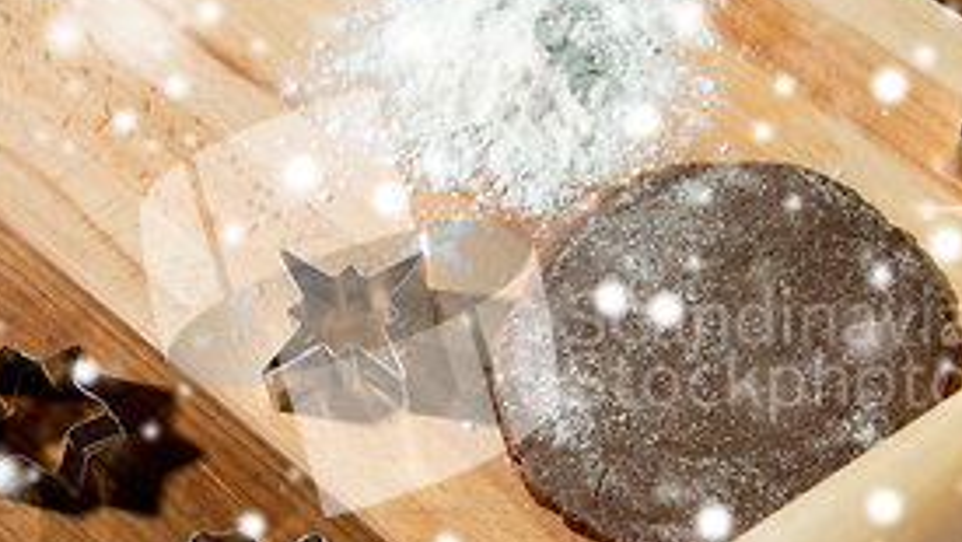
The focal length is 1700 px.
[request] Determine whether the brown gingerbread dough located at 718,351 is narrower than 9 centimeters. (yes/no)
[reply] no
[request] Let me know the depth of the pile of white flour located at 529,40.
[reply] 55.3 centimeters
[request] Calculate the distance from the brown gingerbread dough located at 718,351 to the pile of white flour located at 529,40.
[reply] 12.2 centimeters
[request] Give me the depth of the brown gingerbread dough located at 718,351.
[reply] 51.4 centimeters
